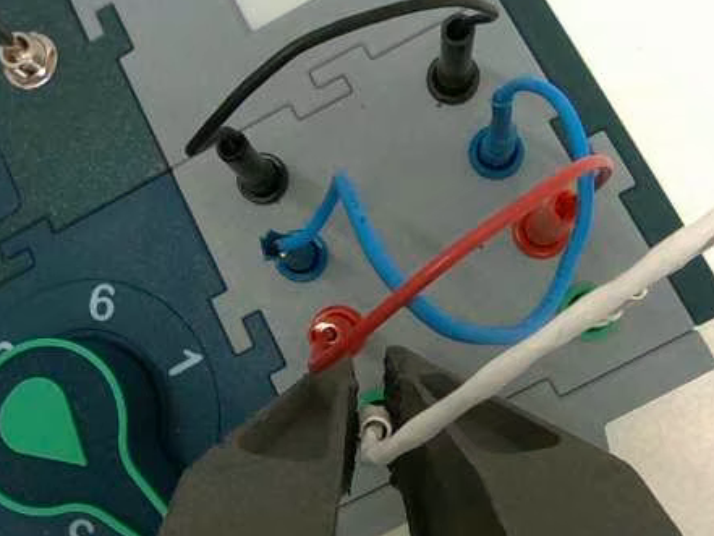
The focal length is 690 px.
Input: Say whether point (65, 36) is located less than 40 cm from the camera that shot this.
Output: Yep
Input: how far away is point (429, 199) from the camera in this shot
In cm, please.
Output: About 18.1 cm
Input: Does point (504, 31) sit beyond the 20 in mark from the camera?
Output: Nope
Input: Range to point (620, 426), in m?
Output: About 0.254 m
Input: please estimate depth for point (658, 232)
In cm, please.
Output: About 17.5 cm
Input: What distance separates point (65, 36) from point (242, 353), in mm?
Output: About 107 mm
